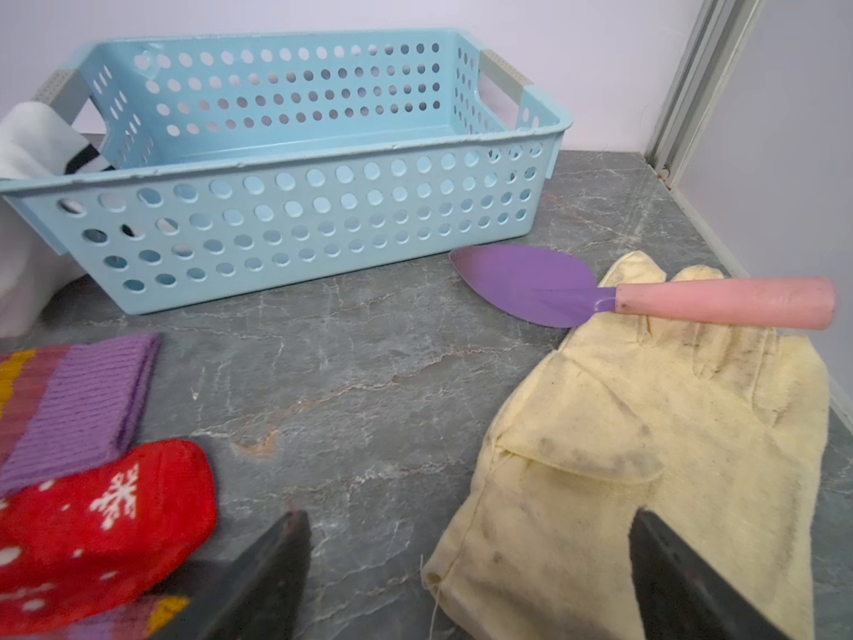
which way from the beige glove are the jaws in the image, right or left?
left
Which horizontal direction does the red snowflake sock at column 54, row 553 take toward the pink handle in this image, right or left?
right
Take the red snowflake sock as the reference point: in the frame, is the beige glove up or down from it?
up
